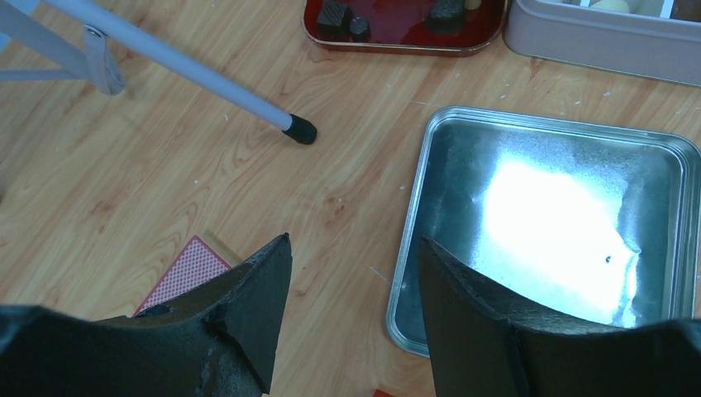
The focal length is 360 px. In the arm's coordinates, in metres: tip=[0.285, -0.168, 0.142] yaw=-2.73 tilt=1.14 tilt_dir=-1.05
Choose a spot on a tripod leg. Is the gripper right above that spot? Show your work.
Tripod leg: at (207, 74)
Going straight down, the gripper lands at: (392, 264)
Error right in the image ≈ -0.107 m
Error up in the image ≈ 0.114 m
Image right, in the arm's axes = (cos(yaw), sin(yaw)) = (cos(-2.73), sin(-2.73)) = (-0.916, -0.400)
Image up, in the arm's axes = (-sin(yaw), cos(yaw)) = (0.400, -0.916)
Move = error right × image right + error up × image up = -0.107 × (-0.916, -0.400) + 0.114 × (0.400, -0.916) = (0.144, -0.062) m
Goal = tip + move = (0.285, -0.168) + (0.144, -0.062) = (0.429, -0.230) m
Distance to move = √(0.144² + (-0.062)²) = 0.157 m
Lined up (within 0.02 m)? 0.157 ≥ 0.02, so no
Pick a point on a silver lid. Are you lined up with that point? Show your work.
Silver lid: at (546, 207)
Going straight down, the gripper lands at: (392, 264)
Error right in the image ≈ 0.112 m
Error up in the image ≈ 0.039 m
Image right, in the arm's axes = (cos(yaw), sin(yaw)) = (cos(-2.73), sin(-2.73)) = (-0.916, -0.400)
Image up, in the arm's axes = (-sin(yaw), cos(yaw)) = (0.400, -0.916)
Move = error right × image right + error up × image up = 0.112 × (-0.916, -0.400) + 0.039 × (0.400, -0.916) = (-0.087, -0.081) m
Goal = tip + move = (0.285, -0.168) + (-0.087, -0.081) = (0.198, -0.249) m
Distance to move = √((-0.087)² + (-0.081)²) = 0.119 m
Lined up (within 0.02 m)? 0.119 ≥ 0.02, so no
